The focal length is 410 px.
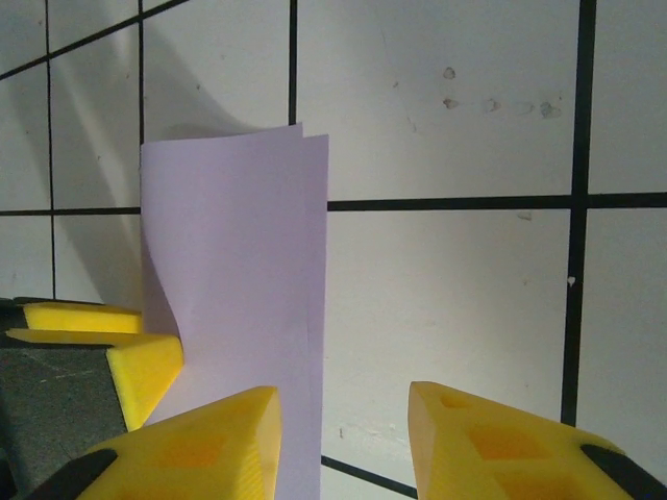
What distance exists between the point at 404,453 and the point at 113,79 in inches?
9.37

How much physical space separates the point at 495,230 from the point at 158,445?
10.5 cm

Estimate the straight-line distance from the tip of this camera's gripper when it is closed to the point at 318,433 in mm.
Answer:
80

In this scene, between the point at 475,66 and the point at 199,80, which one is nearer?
the point at 475,66

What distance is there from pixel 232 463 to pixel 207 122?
0.534 ft

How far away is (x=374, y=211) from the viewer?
14.6cm

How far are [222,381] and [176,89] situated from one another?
0.465 feet

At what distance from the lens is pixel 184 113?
19.6 centimetres

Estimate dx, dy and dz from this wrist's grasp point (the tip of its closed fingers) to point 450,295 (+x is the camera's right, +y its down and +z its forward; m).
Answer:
(0.036, -0.021, 0.040)

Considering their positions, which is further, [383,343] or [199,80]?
[199,80]

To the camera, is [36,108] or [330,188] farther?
[36,108]

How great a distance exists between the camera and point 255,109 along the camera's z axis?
17.3 cm

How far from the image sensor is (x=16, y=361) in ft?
0.427

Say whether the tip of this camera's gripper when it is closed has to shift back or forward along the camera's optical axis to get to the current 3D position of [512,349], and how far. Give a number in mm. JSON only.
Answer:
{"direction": "forward", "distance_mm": 31}

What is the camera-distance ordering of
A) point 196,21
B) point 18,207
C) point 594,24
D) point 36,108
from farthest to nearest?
point 18,207, point 36,108, point 196,21, point 594,24

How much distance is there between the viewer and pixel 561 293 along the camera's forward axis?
0.382 ft

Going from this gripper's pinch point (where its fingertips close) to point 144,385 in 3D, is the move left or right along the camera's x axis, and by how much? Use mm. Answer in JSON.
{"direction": "left", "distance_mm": 74}

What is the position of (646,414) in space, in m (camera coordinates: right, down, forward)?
(0.082, 0.042, 0.107)

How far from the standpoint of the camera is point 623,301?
0.356 feet

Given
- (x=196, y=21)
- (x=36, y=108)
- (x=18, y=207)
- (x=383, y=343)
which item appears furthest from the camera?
(x=18, y=207)

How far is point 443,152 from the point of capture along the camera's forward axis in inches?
5.21

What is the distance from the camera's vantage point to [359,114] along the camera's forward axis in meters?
0.148

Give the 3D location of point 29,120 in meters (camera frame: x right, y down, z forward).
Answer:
(-0.209, -0.092, 0.281)

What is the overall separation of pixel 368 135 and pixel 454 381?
0.089 m

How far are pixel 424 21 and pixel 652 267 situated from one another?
0.326ft

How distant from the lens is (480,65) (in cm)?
12.5

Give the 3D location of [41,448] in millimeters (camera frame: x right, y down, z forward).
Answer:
(-96, 64, 135)
